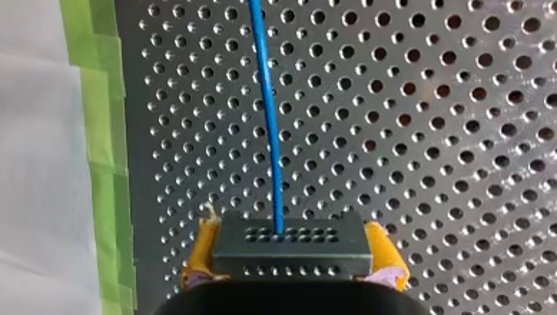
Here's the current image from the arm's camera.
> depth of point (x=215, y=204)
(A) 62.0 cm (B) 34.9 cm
B
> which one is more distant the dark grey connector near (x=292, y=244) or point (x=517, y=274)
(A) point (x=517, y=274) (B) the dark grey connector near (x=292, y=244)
A
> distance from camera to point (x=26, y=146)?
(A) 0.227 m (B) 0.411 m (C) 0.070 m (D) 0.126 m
B
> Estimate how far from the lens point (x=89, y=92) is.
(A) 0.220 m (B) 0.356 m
B
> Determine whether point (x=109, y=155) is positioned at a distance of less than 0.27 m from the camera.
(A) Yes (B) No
B
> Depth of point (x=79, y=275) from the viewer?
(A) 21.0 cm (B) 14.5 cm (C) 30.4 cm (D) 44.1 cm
D
